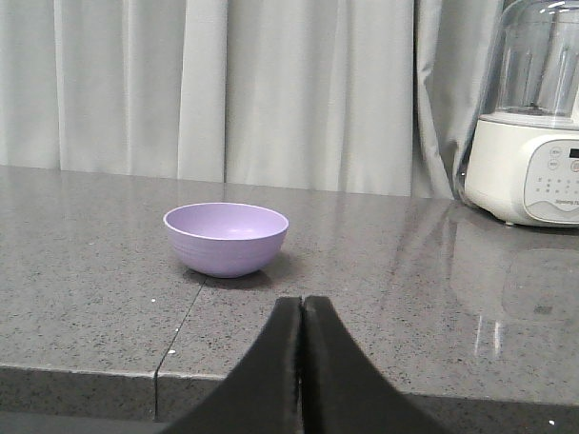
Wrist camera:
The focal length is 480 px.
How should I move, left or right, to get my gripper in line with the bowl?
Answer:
Easy: left.
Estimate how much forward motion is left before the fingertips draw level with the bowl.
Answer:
It's 0.317 m.
